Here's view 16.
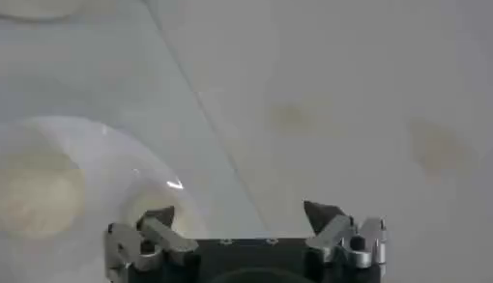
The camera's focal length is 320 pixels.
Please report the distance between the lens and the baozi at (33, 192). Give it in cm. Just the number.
27.0
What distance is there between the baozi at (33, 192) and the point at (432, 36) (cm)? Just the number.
52.8
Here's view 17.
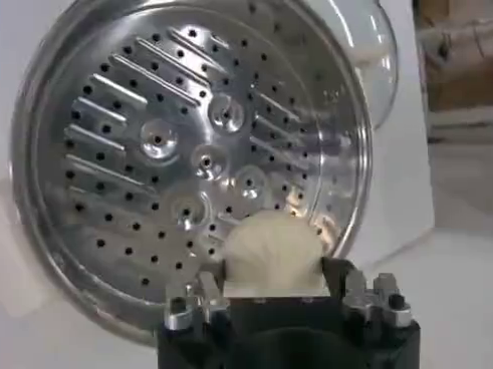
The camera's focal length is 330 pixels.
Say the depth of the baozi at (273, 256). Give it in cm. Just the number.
19.3
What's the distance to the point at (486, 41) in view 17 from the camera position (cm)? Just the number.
206.2
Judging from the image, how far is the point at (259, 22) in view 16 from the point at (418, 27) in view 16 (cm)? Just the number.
24.3
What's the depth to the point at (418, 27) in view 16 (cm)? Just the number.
46.0
